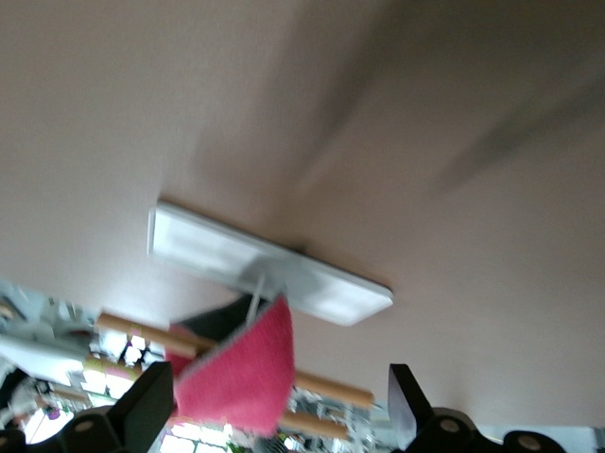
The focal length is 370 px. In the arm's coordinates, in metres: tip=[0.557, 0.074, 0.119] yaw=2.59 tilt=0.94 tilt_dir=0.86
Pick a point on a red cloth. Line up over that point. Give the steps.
Red cloth: at (238, 386)
Spot straight below the gripper: (328, 160)
Gap right in the picture ≈ -0.043 m
Gap up in the picture ≈ -0.126 m
Picture right, in the arm's axes = (cos(yaw), sin(yaw)) = (cos(2.59), sin(2.59)) = (-0.852, 0.524)
Picture up, in the arm's axes = (-sin(yaw), cos(yaw)) = (-0.524, -0.852)
Move = gap right * picture right + gap up * picture up = -0.043 * (-0.852, 0.524) + (-0.126) * (-0.524, -0.852) = (0.103, 0.085) m
Goal = tip + move = (0.557, 0.074) + (0.103, 0.085) = (0.660, 0.159) m
Distance to move = sqrt(0.103^2 + 0.085^2) = 0.134 m
Lined up before the move (within 0.02 m)? 0.134 >= 0.02, so no
